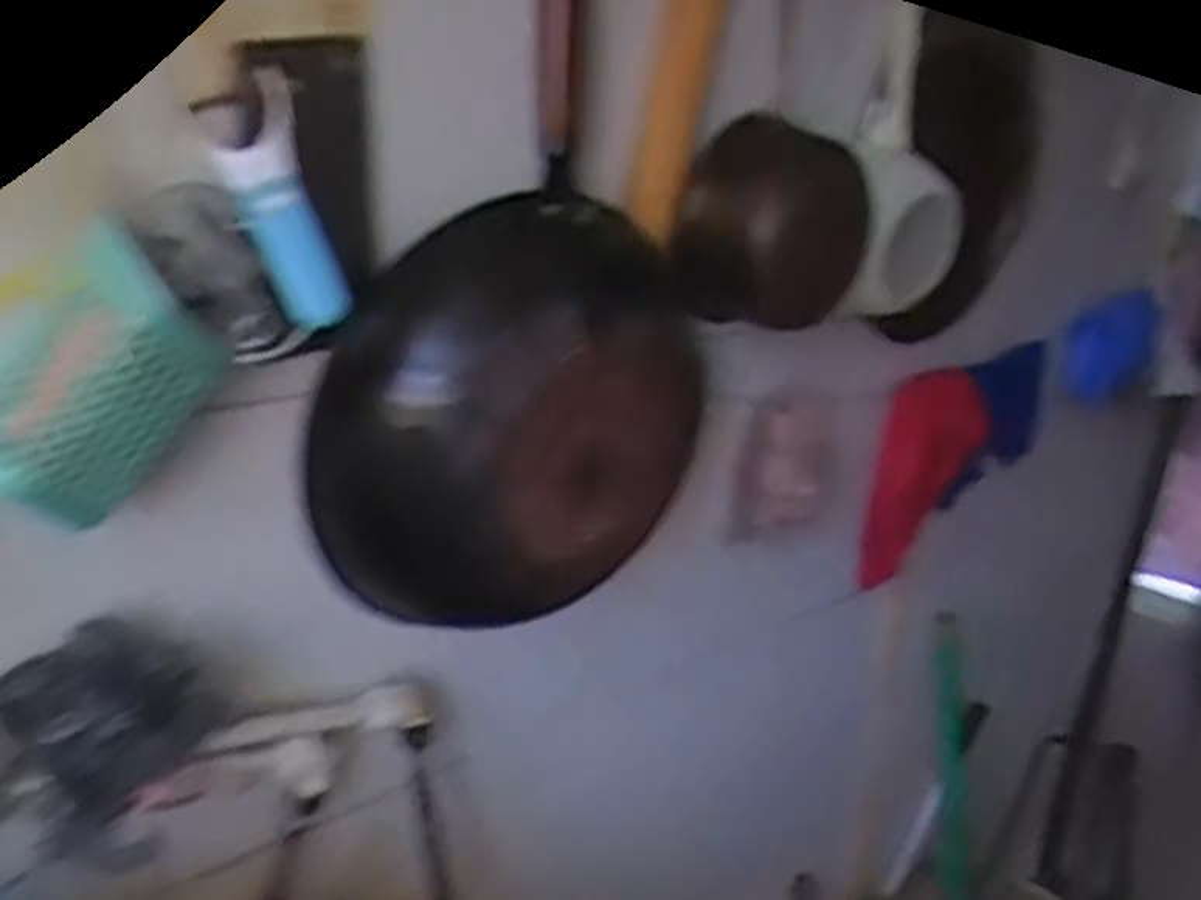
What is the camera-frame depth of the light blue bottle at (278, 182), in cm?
63.7
